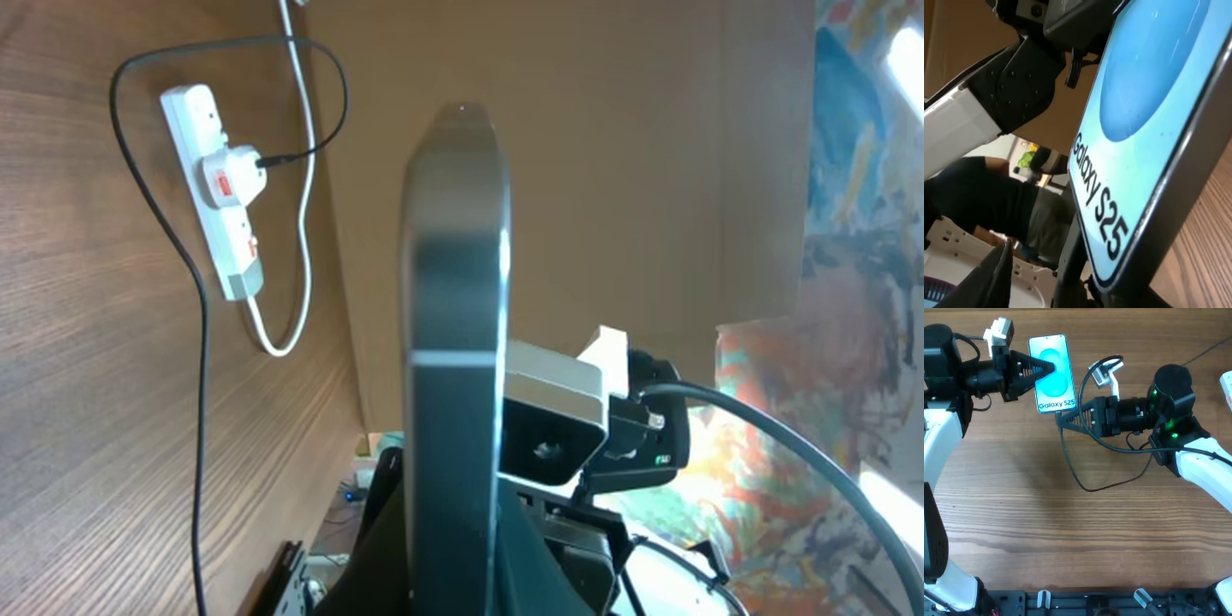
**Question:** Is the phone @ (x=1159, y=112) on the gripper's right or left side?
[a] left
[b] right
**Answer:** [b] right

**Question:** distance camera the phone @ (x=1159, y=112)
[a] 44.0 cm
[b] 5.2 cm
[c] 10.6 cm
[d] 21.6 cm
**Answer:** [b] 5.2 cm

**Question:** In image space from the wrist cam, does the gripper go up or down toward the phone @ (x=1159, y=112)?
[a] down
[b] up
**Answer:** [b] up

